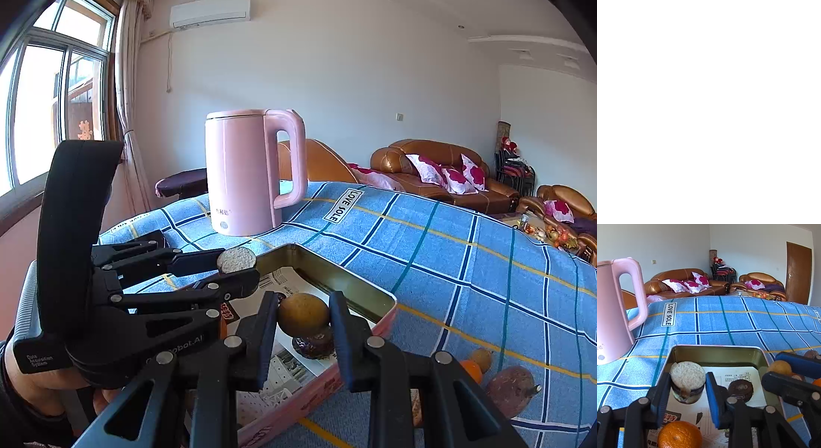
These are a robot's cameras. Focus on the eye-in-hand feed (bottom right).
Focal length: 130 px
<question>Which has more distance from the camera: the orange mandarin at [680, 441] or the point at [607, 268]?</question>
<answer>My answer is the point at [607, 268].</answer>
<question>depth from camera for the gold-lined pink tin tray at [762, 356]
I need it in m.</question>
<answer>0.195 m.</answer>
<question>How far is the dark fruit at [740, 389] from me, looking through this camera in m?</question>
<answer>0.160 m.</answer>
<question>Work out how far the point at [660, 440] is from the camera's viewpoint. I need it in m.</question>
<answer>0.088 m, roughly.</answer>
